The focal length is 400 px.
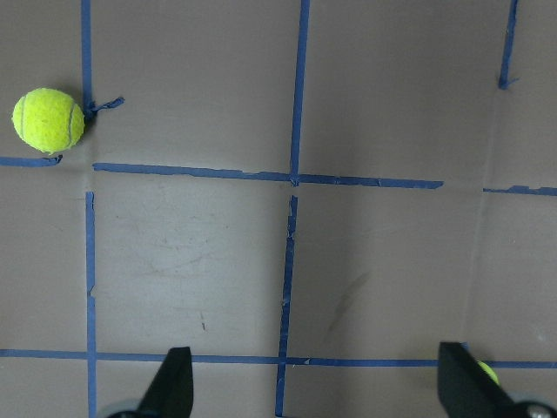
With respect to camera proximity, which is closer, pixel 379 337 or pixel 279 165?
pixel 279 165

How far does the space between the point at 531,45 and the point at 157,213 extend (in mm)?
486

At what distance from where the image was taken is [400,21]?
46.0 centimetres

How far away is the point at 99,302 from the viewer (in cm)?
49.5

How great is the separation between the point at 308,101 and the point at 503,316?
1.249ft

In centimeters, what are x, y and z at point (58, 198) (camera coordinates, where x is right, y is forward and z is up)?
(-26.1, 47.0, 1.2)

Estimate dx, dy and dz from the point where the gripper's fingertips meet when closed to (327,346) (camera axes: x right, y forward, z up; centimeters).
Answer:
(4.7, 36.4, -12.1)

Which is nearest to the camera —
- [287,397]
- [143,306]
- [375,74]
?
[375,74]

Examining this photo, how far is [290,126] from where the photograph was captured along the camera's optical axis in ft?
1.552

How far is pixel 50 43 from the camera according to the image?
0.440 meters

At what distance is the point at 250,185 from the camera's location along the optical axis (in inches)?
18.97

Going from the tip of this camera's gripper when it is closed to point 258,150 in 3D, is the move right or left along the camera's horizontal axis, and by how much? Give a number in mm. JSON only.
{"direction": "left", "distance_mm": 40}

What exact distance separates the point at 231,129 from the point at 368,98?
16.4 centimetres

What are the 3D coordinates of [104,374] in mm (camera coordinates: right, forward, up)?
(-227, 512, -212)

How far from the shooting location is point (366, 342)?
1.727 ft

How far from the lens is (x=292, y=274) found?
1.655 feet

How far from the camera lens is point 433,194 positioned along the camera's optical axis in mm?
498

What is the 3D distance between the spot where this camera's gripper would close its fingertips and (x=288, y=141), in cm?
34.4

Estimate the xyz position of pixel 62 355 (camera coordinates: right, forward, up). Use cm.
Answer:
(-27.6, 50.4, -18.5)

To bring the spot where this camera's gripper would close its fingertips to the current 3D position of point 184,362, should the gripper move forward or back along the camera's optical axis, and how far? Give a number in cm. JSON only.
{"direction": "back", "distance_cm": 2.6}

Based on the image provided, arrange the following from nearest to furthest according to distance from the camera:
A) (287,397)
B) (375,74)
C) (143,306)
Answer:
1. (375,74)
2. (143,306)
3. (287,397)

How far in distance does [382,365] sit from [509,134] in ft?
1.097

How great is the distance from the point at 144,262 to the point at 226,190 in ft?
0.441

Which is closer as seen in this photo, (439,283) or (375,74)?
(375,74)

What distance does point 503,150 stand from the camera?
0.494 m

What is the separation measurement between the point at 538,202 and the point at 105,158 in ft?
1.747

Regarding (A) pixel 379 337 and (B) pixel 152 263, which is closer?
(B) pixel 152 263
